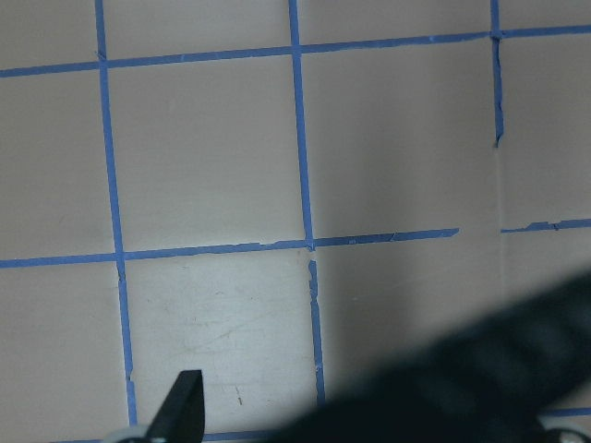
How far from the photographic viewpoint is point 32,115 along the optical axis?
0.531m

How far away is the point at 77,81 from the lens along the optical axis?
1.735 ft

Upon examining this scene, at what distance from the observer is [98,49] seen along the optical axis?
527 millimetres

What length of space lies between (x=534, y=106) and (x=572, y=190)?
0.378 feet

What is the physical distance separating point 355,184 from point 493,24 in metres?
0.258

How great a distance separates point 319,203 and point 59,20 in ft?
1.293

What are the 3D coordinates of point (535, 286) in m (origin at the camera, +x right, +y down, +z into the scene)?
(0.295, 0.082, 0.534)

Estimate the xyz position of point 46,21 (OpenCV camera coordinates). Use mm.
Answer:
(-313, -247, 526)

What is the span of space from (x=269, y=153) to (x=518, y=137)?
1.014ft

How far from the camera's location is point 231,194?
1.748ft

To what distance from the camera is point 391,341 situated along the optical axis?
0.538 meters

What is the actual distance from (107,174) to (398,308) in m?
0.401

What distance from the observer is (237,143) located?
53.0 centimetres

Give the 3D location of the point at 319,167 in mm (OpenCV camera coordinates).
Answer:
(25, -66, 531)

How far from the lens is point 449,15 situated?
52.2 cm

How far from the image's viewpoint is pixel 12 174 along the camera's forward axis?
534 mm

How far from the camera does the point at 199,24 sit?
52.5 centimetres

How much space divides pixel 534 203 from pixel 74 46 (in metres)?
0.603
